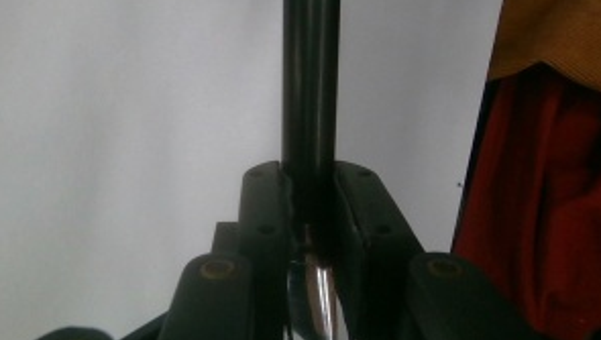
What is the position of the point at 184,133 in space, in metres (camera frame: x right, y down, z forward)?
(-0.049, -0.015, 0.184)

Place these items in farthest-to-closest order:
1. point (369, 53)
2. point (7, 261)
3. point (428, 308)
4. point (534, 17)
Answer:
point (534, 17) → point (369, 53) → point (7, 261) → point (428, 308)

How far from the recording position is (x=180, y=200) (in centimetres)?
18.1

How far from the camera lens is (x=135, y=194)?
0.177 meters

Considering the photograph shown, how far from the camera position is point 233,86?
0.190 meters

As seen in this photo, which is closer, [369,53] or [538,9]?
[369,53]

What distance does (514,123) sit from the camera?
0.927ft

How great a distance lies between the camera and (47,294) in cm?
16.6

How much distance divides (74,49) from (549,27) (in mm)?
250

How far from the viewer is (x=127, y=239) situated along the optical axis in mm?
175

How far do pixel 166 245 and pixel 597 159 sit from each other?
24.0cm

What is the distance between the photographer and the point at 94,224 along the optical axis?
0.565 feet

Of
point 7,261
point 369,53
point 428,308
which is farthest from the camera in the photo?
point 369,53

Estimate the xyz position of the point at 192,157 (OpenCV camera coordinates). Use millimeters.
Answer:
(-46, -5, 184)

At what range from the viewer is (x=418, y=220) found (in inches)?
8.05

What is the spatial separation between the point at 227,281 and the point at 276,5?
0.526 ft

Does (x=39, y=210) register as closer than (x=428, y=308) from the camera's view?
No

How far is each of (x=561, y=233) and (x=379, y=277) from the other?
21.4 cm

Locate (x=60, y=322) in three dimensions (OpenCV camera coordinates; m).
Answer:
(-0.095, 0.060, 0.166)

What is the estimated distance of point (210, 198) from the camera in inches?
7.24

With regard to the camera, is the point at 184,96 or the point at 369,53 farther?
the point at 369,53

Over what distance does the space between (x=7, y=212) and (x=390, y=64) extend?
0.574 feet

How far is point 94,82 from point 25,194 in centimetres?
5.3
